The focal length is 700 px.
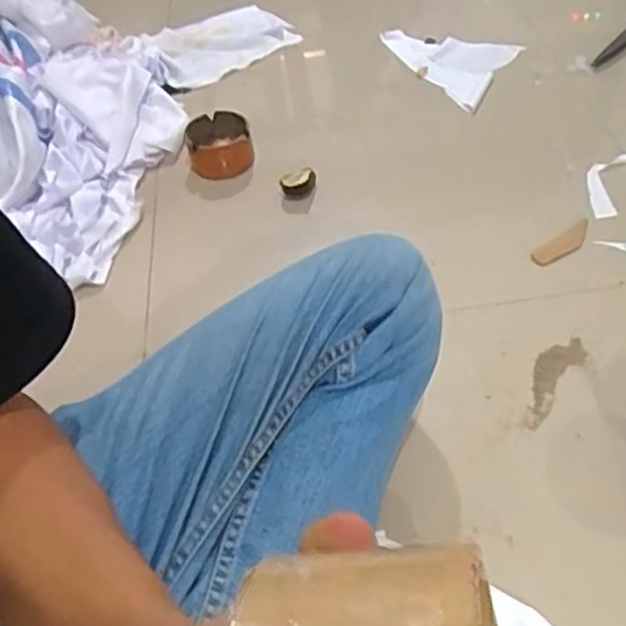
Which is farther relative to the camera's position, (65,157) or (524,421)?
(65,157)

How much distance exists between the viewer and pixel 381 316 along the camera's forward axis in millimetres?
513

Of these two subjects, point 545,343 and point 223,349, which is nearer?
point 223,349

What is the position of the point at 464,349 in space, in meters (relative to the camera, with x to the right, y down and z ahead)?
(0.151, 0.035, 0.686)

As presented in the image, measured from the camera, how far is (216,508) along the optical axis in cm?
45.6

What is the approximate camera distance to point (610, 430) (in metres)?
0.61

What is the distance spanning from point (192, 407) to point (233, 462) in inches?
1.87

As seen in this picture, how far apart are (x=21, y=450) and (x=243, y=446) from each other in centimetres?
14.5

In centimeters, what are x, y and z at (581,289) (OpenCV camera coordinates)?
(28.5, -2.5, 72.3)

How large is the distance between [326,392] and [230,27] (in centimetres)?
88.5

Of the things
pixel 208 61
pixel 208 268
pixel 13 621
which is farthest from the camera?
pixel 208 61

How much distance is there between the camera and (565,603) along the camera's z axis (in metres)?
0.52

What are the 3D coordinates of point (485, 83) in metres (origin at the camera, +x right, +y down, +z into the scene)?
(0.258, -0.345, 1.009)

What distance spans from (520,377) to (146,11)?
1.69 metres

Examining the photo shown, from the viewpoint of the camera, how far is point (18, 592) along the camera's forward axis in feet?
1.06

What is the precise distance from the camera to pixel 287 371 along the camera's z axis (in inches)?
19.42

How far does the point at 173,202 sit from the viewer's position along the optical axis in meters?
0.90

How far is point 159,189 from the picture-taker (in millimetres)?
913

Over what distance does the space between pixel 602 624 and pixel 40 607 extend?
0.39m

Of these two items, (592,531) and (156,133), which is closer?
(592,531)

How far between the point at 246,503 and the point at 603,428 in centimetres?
34.0

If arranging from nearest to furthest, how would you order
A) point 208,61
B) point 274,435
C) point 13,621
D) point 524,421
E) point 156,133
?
point 13,621 < point 274,435 < point 524,421 < point 156,133 < point 208,61

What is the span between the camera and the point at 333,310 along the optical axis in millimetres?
512
